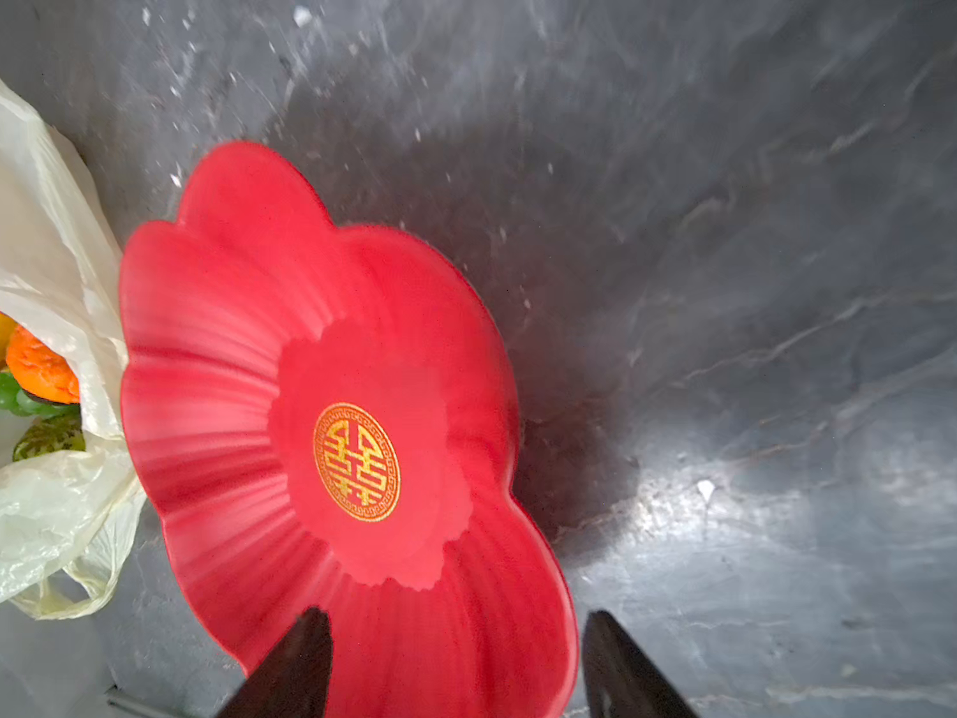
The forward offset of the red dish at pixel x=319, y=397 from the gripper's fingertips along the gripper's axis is 13.8 cm.
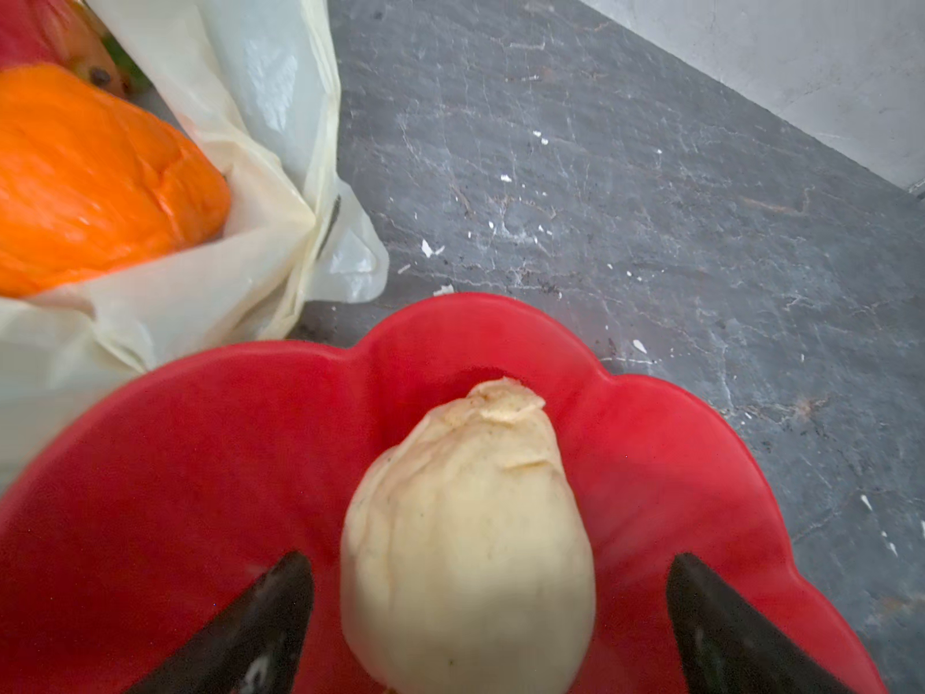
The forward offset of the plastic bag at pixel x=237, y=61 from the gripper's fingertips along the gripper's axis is 9.5 cm.
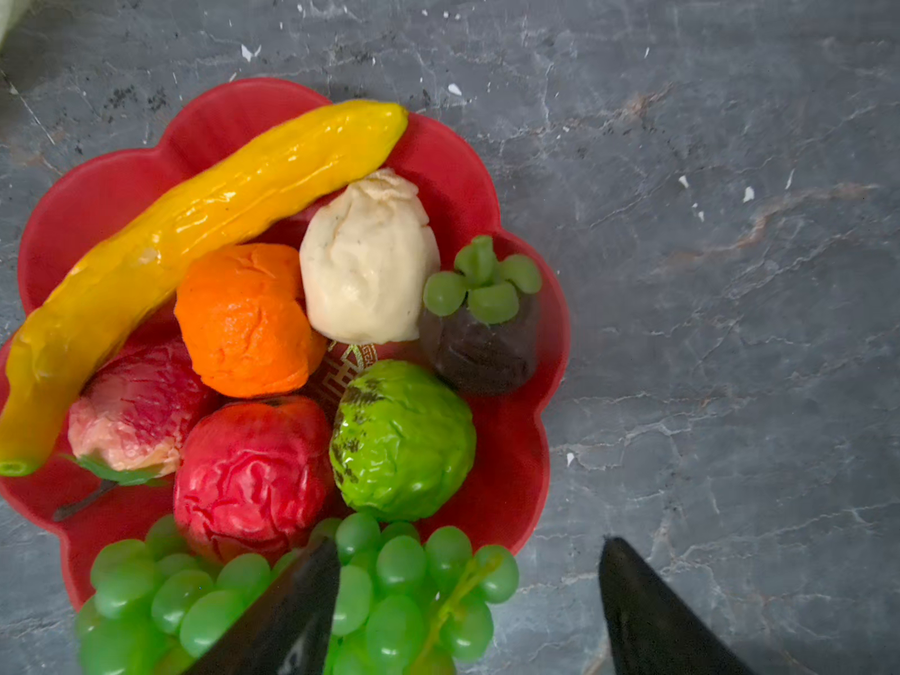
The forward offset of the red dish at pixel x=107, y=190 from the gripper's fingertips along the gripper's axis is 12.3 cm.
